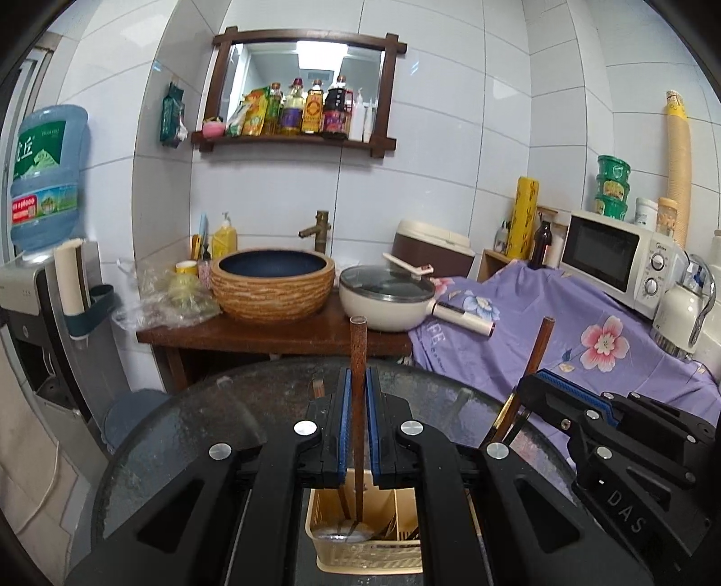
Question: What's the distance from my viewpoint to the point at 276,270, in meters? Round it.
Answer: 0.94 m.

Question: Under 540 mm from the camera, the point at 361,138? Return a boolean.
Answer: False

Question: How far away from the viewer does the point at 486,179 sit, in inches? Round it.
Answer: 42 in.

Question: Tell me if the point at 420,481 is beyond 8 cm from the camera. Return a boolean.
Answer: False

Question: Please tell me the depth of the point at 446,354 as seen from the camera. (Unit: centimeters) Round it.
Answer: 74 cm.

